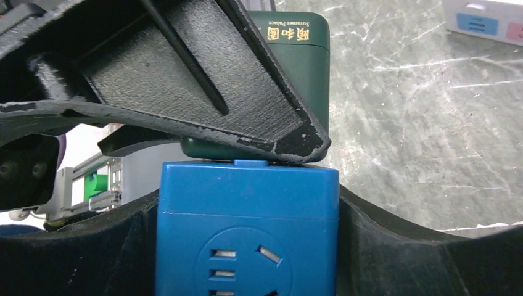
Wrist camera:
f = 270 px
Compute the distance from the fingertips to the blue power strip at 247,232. Close to 6.6 cm.
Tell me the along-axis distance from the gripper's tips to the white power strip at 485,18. About 15.8 cm, forward only.
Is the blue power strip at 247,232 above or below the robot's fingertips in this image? The blue power strip at 247,232 appears below the robot's fingertips in the image.
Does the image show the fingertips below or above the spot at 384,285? The fingertips appear above the spot at 384,285 in the image.
